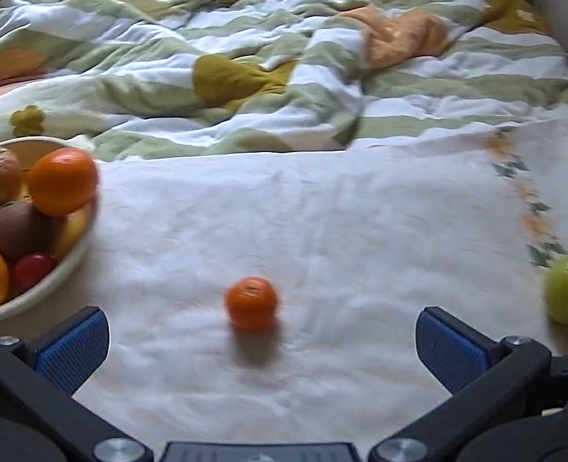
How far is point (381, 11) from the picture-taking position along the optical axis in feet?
3.23

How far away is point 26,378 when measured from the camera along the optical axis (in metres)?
0.07

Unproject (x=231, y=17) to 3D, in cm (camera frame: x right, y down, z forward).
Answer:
(-11.1, -46.5, 97.8)

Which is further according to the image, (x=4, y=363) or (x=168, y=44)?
(x=168, y=44)

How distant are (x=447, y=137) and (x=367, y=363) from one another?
247mm

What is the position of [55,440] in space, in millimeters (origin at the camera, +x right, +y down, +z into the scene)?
(-33, 32, 61)

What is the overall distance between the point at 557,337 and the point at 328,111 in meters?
0.47

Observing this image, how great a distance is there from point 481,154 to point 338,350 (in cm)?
24.2

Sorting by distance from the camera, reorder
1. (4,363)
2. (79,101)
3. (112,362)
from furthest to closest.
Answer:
(79,101), (112,362), (4,363)

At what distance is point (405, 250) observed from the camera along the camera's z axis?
0.35m

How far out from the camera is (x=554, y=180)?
390mm

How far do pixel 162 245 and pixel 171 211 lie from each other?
0.114ft

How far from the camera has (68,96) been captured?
0.73 meters

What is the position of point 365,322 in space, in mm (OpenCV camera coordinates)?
(55, 61, 316)

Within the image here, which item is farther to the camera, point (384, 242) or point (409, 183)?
point (409, 183)

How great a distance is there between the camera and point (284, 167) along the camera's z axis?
16.34 inches

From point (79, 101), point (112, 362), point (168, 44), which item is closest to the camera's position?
point (112, 362)

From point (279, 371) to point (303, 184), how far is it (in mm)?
164

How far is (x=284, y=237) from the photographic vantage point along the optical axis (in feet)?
1.19

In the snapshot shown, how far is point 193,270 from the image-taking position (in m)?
0.34

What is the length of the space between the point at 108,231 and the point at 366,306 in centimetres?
20.7

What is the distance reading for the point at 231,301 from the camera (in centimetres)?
30.3
